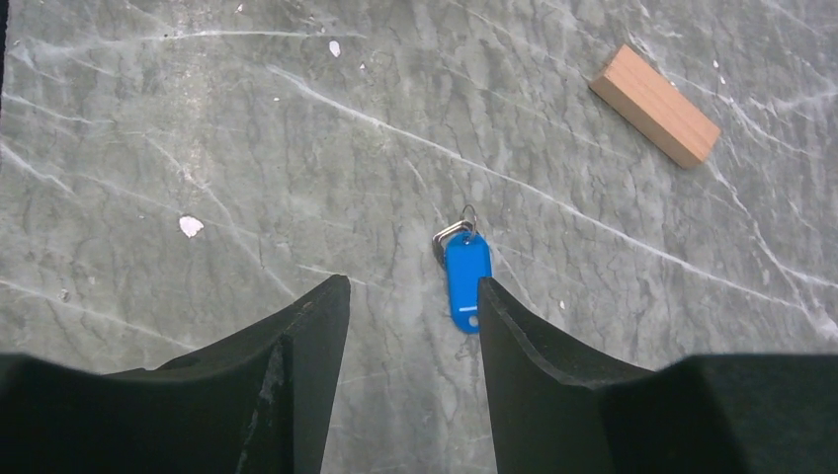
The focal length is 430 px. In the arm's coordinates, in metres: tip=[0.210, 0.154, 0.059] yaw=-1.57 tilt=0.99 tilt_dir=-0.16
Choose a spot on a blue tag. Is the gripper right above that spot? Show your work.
Blue tag: pixel (466, 249)
Going straight down, the gripper lands at: (388, 285)
Offset right in the picture ≈ 0.037 m
Offset up in the picture ≈ 0.018 m
Picture right, in the arm's axes = (cos(yaw), sin(yaw)) = (cos(-1.57), sin(-1.57)) = (0.001, -1.000)
Picture up, in the arm's axes = (-sin(yaw), cos(yaw)) = (1.000, 0.001)
Move = offset right × picture right + offset up × picture up = 0.037 × (0.001, -1.000) + 0.018 × (1.000, 0.001) = (0.018, -0.037) m
Target = tip + move = (0.210, 0.154) + (0.018, -0.037) = (0.228, 0.117) m
Length of the move = √(0.018² + (-0.037)²) = 0.041 m
Lined up (within 0.02 m)? 0.041 ≥ 0.02, so no
